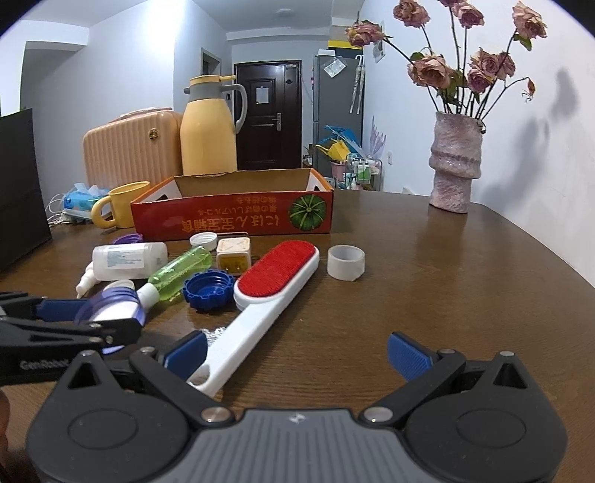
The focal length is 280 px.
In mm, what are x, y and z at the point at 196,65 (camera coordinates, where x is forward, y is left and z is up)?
(2597, 1275, 2543)

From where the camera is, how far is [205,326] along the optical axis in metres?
0.249

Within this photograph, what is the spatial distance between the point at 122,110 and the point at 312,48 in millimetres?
3185

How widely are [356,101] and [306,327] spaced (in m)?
3.140

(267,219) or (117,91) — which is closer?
(267,219)

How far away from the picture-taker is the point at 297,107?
161.20 inches

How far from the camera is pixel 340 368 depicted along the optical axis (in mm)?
207

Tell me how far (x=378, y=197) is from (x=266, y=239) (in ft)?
1.251

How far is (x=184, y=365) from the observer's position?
0.101 m

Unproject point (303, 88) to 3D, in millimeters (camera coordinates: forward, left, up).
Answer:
(3928, -80, 3014)

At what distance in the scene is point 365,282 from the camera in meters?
0.318

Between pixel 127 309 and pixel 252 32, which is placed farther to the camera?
pixel 252 32

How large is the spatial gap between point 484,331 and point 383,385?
0.452 feet

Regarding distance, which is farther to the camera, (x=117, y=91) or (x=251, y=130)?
(x=251, y=130)

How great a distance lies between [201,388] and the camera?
0.525ft

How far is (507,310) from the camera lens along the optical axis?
0.858 ft

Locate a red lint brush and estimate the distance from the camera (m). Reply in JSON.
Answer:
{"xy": [277, 269], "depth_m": 0.284}

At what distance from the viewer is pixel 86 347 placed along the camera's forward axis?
10.6 centimetres
